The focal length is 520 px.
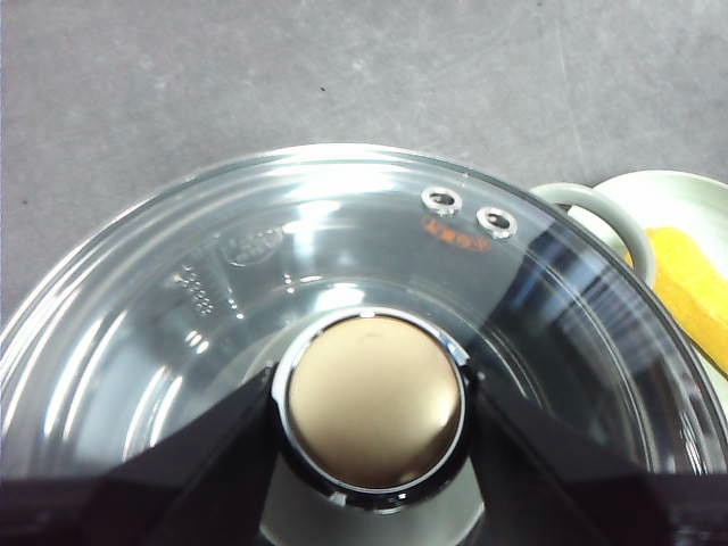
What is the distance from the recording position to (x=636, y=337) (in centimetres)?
17.0

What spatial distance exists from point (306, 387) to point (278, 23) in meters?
0.42

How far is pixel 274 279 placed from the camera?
190 mm

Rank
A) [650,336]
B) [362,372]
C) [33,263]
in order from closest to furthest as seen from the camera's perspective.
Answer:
[362,372], [650,336], [33,263]

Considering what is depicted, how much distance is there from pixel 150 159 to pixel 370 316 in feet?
1.04

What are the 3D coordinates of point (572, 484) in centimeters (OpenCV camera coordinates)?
(2.8, 3.0, 7.3)

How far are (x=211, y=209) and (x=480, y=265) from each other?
3.85 inches

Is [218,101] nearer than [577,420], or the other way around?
[577,420]

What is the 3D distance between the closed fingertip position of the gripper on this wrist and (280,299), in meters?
0.07

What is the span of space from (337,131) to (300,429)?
1.072ft

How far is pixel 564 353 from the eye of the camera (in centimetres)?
17.9

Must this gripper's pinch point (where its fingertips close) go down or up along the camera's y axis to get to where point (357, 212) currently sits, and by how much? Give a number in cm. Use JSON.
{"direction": "up", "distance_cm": 4.9}

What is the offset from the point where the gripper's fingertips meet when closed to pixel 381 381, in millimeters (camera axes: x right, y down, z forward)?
(2, -5, -26)

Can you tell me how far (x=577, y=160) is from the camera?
0.40 meters

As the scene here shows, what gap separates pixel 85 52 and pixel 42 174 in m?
0.12

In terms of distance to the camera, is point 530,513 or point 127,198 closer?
point 530,513

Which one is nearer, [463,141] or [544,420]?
[544,420]

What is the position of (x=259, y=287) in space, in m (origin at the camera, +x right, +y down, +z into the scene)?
(-0.041, 0.005, 0.189)

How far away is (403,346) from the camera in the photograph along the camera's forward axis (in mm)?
110

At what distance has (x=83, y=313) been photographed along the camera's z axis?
0.518 feet

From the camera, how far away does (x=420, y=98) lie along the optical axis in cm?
41.9

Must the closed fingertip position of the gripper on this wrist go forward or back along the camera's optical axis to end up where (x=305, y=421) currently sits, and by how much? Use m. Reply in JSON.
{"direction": "back", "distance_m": 0.030}

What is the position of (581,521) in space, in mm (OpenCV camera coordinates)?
(28, 33, 69)

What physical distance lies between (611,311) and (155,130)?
34.0 centimetres

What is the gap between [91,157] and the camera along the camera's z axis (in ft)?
1.21

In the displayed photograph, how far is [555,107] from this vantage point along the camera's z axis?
427 mm

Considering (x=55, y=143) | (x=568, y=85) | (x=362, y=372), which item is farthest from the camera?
(x=568, y=85)
